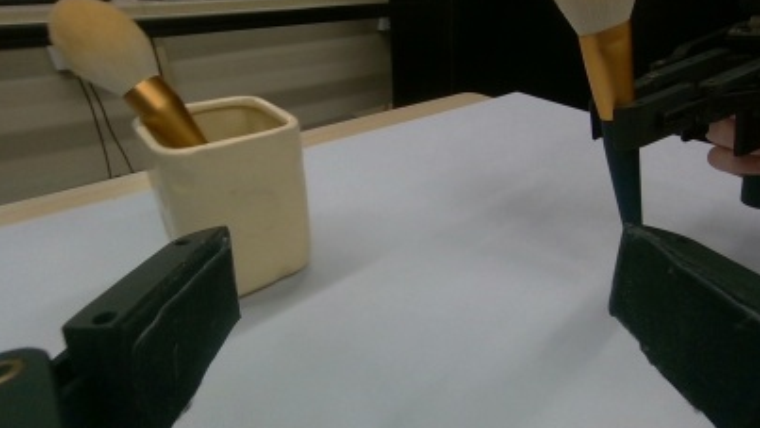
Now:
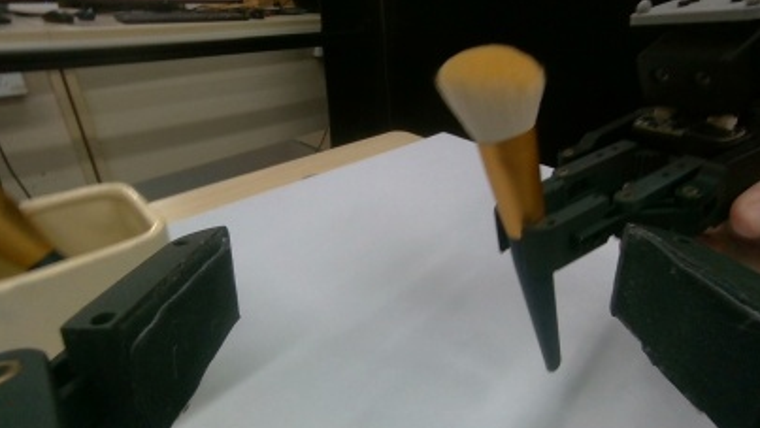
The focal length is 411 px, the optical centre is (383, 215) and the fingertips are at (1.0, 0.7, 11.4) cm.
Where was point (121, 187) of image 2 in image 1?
[254, 98]
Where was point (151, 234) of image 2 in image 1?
[289, 126]
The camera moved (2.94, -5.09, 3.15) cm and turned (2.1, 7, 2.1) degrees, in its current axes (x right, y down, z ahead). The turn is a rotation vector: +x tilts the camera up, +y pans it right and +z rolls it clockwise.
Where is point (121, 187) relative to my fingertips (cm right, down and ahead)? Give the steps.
In image 1: (254, 98)
Lens distortion: small
Without the rotation = (254, 98) rotated by (-2.1, -7, -2.1) degrees = (194, 115)
Disparity in x = 194 − 121 = 73 px
Pixels from centre = 194 − 383 = -189 px
Depth = (focal length × move right − pixels from centre × move ahead) ÷ disparity = (411 × 2.94 − (-189) × 3.15) ÷ 73 = (1208.34 − (-595.35)) ÷ 73 = 1803.69 ÷ 73 = 24.7 cm
Right of the camera ≈ -15.9 cm
Down from the camera ≈ -1.7 cm
Offset = (right, down, depth) − fingertips = (-15.9, -1.7, 24.7) − (1.0, 0.7, 11.4) = (-16.9, -2.4, 13.3) cm
Would closing now pinch that exact spot? no
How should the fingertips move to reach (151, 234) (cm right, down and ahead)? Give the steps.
In image 1: (289, 126)
Lens distortion: small
Without the rotation = (289, 126) rotated by (-2.1, -7, -2.1) degrees = (232, 143)
Disparity in y = 143 − 234 = -91 px
Pixels from centre = 143 − 215 = -72 px
Depth = (focal length × move down − pixels from centre × move ahead) ÷ disparity = (411 × (-5.09) − (-72) × 3.15) ÷ (-91) = (-2091.99 − (-226.8)) ÷ (-91) = -1865.19 ÷ (-91) = 20.5 cm
Right of the camera = (x − centre x) × depth ÷ focal length = (151 − 383) × 20.5 ÷ 411 = -11.6 cm
Down from the camera = (y − centre y) × depth ÷ focal length = (234 − 215) × 20.5 ÷ 411 = 0.9 cm
Offset = (right, down, depth) − fingertips = (-11.6, 0.9, 20.5) − (1.0, 0.7, 11.4) = (-12.6, 0.2, 9.1) cm
Would closing now pinch that exact spot? no
